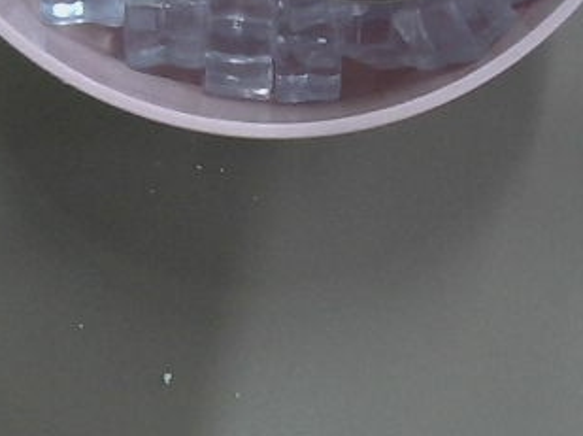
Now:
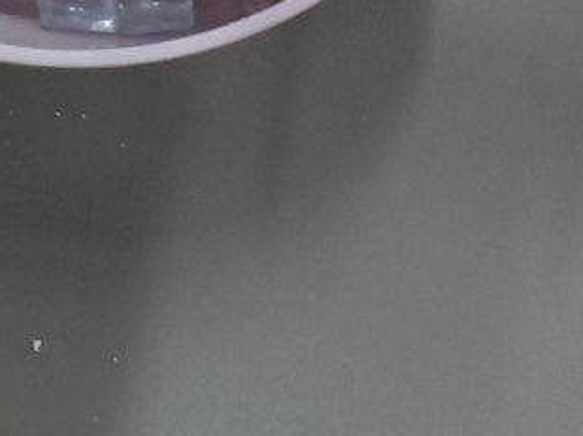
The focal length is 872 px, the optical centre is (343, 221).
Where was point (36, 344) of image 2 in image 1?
[167, 376]
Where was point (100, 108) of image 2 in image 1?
[237, 162]
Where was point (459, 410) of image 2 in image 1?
out of view
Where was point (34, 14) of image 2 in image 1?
[198, 81]
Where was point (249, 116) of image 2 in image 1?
[372, 175]
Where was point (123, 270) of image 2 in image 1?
[249, 312]
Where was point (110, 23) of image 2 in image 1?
[265, 92]
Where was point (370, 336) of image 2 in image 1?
[474, 385]
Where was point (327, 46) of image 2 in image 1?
[446, 114]
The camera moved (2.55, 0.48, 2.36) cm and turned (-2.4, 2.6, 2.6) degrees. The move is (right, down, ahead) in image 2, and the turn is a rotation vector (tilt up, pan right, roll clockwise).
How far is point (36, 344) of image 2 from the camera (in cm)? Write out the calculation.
Same point in image 1: (167, 376)
Lens distortion: small
Corrected for the turn = (167, 376) rotated by (2.4, -2.6, -2.6) degrees = (133, 349)
Disparity in x = 133 - 36 = 97 px
Pixels from centre = 133 - 343 = -210 px
Depth = (focal length * move right - pixels from centre * move ahead) / disparity = (872 * 2.55 - (-210) * 2.36) / 97 = (2223.6 - (-495.6)) / 97 = 2719.2 / 97 = 28.0 cm
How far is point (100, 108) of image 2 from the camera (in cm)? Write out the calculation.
Same point in image 1: (237, 162)
Lens distortion: small
Corrected for the turn = (237, 162) rotated by (2.4, -2.6, -2.6) degrees = (193, 131)
Disparity in x = 193 - 100 = 93 px
Pixels from centre = 193 - 343 = -150 px
Depth = (focal length * move right - pixels from centre * move ahead) / disparity = (872 * 2.55 - (-150) * 2.36) / 93 = (2223.6 - (-354)) / 93 = 2577.6 / 93 = 27.7 cm
